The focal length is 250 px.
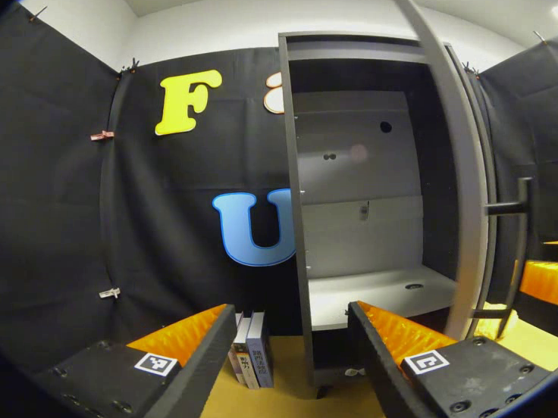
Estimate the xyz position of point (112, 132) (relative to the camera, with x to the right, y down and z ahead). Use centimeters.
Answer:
(-71.8, -35.3, 80.8)

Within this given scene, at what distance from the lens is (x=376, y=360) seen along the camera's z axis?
0.270 ft

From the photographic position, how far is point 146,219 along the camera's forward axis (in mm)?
843

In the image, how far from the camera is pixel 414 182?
63.7 cm

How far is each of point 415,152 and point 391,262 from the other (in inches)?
15.17

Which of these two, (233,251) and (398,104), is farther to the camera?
(233,251)

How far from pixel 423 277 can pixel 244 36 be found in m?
1.279

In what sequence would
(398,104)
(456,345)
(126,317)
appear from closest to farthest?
(456,345)
(398,104)
(126,317)

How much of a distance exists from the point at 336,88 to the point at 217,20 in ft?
2.856

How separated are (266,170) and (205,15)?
1058 millimetres

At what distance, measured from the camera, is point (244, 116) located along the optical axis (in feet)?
2.767

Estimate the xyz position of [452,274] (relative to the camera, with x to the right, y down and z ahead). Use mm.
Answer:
(417, 192, 460)

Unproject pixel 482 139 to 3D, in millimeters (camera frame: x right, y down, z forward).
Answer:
(369, -134, 307)

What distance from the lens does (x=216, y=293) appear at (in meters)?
0.863

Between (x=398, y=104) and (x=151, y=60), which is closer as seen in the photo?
(x=398, y=104)

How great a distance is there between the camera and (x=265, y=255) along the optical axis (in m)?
0.837

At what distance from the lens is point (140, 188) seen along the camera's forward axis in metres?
0.834

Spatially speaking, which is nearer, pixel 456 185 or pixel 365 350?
pixel 365 350

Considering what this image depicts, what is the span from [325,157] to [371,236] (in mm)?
291

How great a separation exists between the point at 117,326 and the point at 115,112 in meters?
1.035

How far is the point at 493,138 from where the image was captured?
843mm

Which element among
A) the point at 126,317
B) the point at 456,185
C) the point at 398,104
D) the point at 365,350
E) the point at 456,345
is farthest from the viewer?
the point at 126,317

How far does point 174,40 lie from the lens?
833 mm
